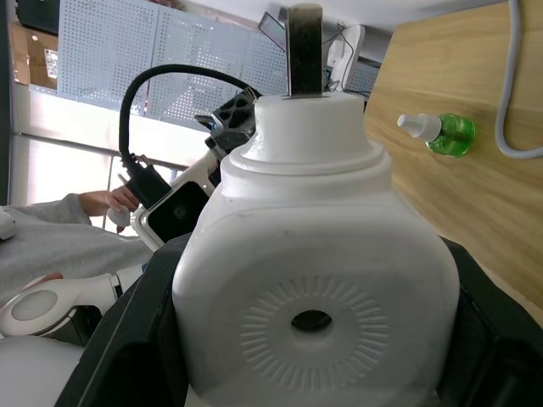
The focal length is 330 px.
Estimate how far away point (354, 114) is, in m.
0.06
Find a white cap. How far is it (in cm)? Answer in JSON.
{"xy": [422, 126], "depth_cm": 35.0}
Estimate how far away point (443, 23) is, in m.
0.46
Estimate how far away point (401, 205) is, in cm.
6.4
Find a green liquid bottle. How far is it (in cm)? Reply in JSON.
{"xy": [447, 133], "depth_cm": 35.2}
